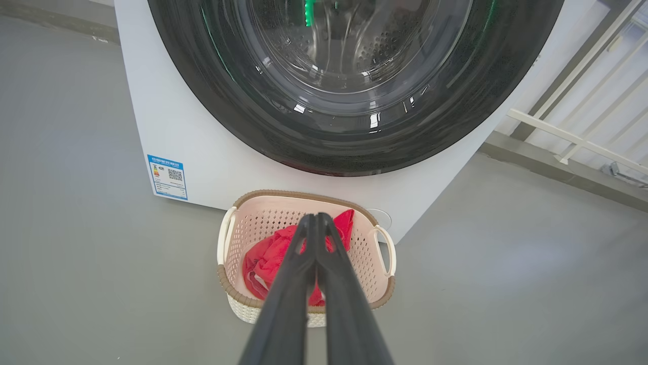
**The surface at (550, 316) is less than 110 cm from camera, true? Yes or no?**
Yes.

